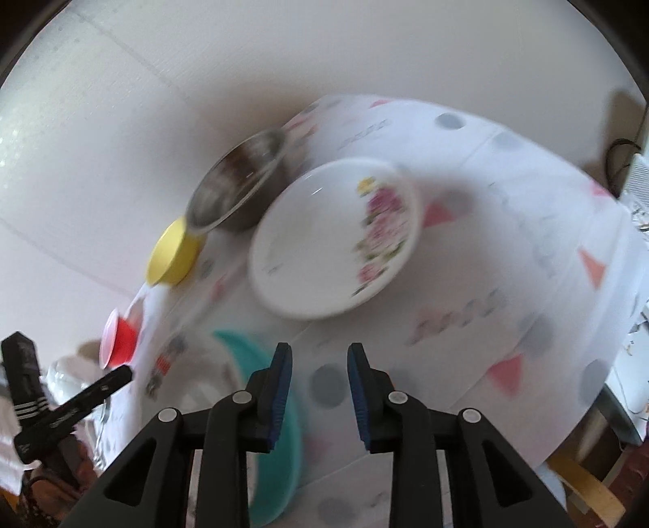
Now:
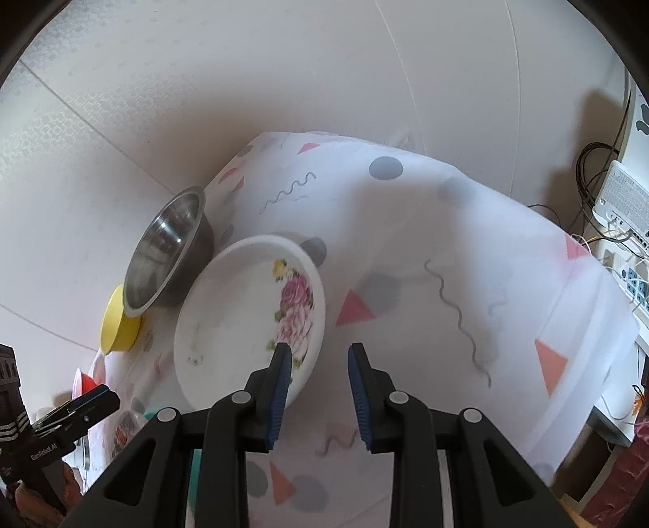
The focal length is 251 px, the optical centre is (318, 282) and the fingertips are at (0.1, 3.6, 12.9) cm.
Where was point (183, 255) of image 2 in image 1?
[264, 179]
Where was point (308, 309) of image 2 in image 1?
[396, 214]
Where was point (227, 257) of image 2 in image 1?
[312, 177]
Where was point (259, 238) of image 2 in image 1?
[347, 160]
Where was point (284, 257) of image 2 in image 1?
[373, 175]
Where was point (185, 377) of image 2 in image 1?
[262, 282]
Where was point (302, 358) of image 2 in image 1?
[397, 248]
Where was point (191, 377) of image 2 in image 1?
[268, 282]
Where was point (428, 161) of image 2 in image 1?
[483, 120]
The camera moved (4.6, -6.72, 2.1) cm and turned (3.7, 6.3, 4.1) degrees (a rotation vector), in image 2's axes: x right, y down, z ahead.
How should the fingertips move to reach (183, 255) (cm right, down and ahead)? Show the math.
Match in image 1: (264, 179)
Lens distortion: too large to triangulate
Estimated depth ≈ 21.4 cm
Right of the camera ≈ -12.9 cm
Down from the camera ≈ -2.5 cm
Offset = (right, down, depth) - fingertips = (-12.9, -2.5, 21.4) - (0.1, 3.6, 12.9) = (-13.0, -6.1, 8.5) cm
If I closed now, would that point be between the fingertips? no
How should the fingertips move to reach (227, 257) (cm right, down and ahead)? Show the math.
Match in image 1: (312, 177)
Lens distortion: too large to triangulate
Estimated depth ≈ 22.5 cm
Right of the camera ≈ -8.5 cm
Down from the camera ≈ -2.3 cm
Offset = (right, down, depth) - fingertips = (-8.5, -2.3, 22.5) - (0.1, 3.6, 12.9) = (-8.6, -5.9, 9.6) cm
If I closed now, would that point be between the fingertips? no
